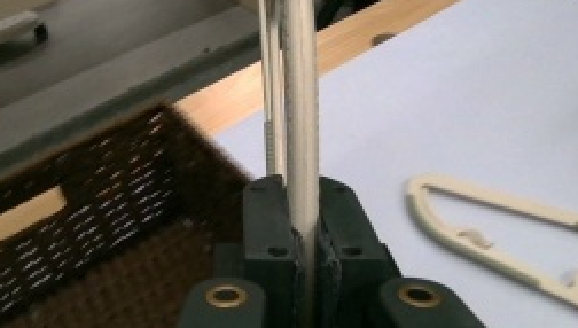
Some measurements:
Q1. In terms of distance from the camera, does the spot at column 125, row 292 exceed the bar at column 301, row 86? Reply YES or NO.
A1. YES.

